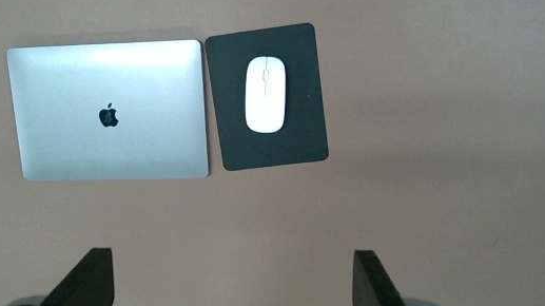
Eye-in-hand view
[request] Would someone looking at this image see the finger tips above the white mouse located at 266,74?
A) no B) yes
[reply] A
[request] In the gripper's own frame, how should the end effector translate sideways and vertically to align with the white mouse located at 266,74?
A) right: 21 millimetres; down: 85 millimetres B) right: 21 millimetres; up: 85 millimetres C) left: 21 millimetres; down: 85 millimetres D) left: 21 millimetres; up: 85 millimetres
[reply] B
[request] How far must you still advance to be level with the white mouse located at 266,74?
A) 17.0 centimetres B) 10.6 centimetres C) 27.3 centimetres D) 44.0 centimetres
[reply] D
